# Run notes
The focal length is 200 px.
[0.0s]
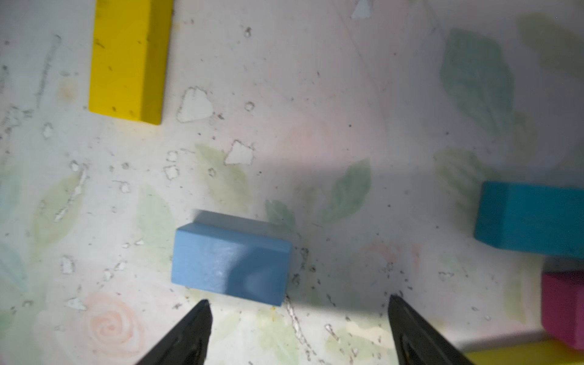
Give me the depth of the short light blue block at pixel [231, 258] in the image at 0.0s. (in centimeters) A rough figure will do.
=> 10cm
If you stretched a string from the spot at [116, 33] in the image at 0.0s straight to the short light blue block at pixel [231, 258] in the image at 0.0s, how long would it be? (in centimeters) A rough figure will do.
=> 12cm
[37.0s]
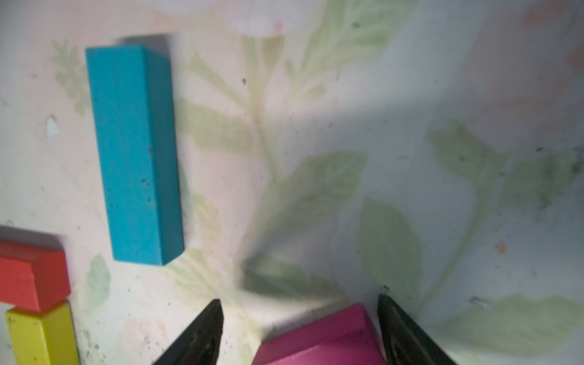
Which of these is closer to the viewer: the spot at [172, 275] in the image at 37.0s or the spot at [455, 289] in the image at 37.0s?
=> the spot at [455, 289] in the image at 37.0s
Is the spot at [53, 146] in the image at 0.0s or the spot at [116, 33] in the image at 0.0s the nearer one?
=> the spot at [116, 33] in the image at 0.0s
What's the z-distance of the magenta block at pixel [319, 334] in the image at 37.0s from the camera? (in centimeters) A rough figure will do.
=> 9cm
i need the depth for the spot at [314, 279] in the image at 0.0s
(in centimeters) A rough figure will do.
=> 12cm
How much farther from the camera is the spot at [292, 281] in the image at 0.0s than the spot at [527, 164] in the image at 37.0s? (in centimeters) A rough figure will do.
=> 4cm
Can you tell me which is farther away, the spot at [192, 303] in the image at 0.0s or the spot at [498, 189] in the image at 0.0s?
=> the spot at [192, 303] in the image at 0.0s
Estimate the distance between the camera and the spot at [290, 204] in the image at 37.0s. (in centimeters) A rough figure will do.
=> 10cm
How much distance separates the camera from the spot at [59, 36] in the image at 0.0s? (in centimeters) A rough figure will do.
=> 12cm
